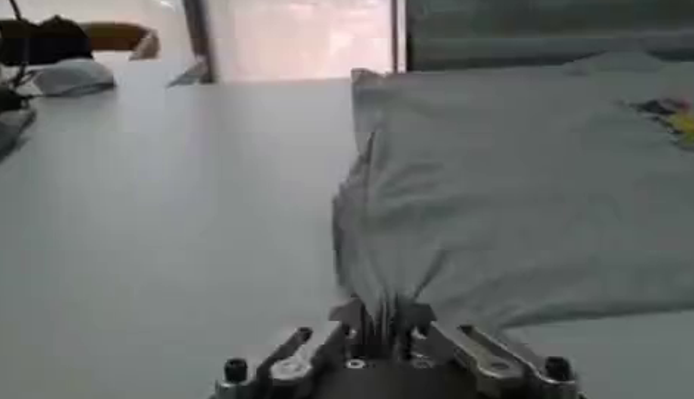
Query: How far off is the spot at column 59, row 237 from whoever took this picture? (in centimetres)
Result: The spot at column 59, row 237 is at a depth of 31.7 centimeters.
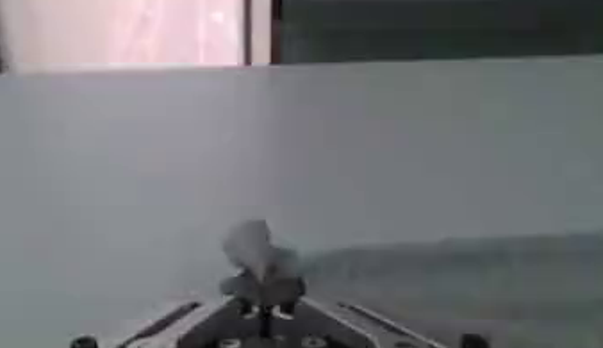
Query: How far off is the spot at column 537, row 25 from whoever took this picture? (in centimetres)
Result: The spot at column 537, row 25 is at a depth of 140.6 centimeters.
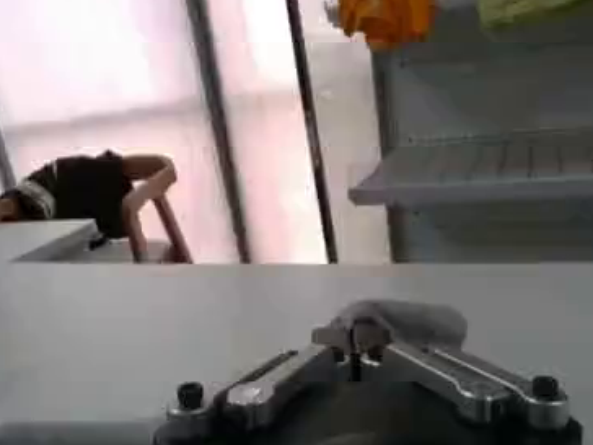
Query: How far off is the spot at column 566, row 154 from whoever took this picture? (in centimetres)
Result: The spot at column 566, row 154 is at a depth of 109.5 centimeters.
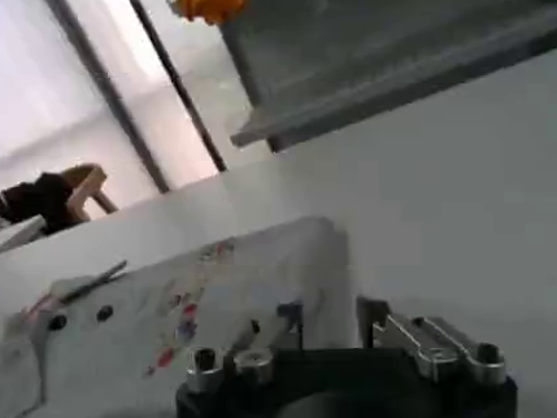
Query: How far off is the spot at column 225, row 191 from whoever took this picture? (in centimetres)
Result: The spot at column 225, row 191 is at a depth of 59.9 centimeters.
